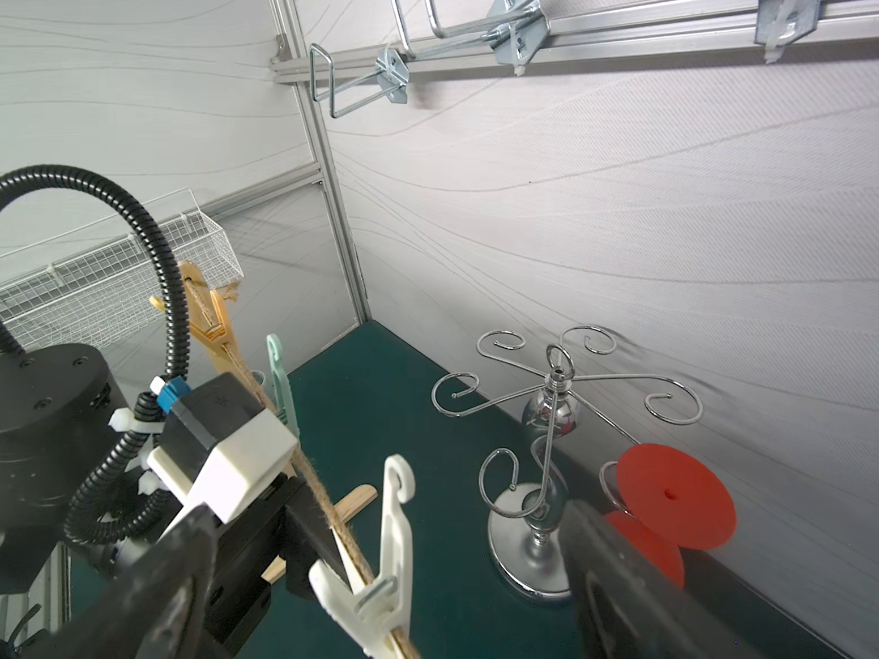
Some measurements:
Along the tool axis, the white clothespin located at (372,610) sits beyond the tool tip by 1.6 cm.
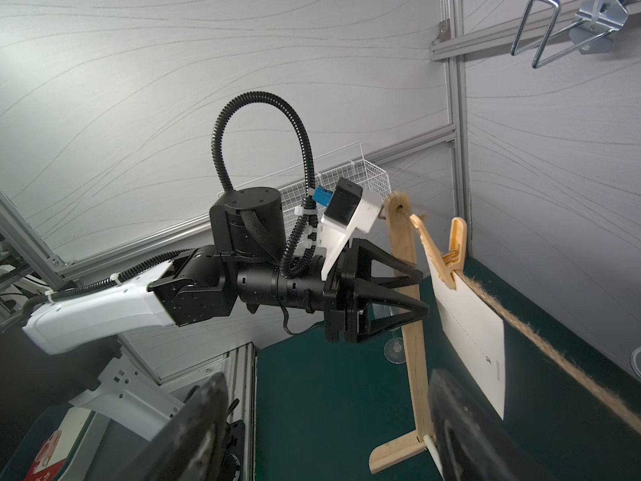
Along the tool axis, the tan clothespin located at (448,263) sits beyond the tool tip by 13.3 cm.
